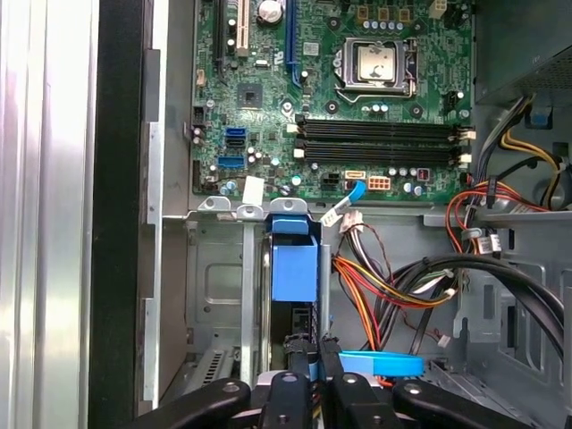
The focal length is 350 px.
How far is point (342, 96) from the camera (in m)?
0.310
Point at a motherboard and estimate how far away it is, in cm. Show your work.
Location: (320, 96)
Endpoints: (193, 101), (470, 101)
Span in pixels = 470 − 193 = 277 px
Physical span ≈ 24.9 cm
Depth = focal length × physical span / span in pixels = 350 × 24.9 / 277 = 31.5 cm
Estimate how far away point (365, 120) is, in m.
0.313
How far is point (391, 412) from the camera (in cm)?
8.8
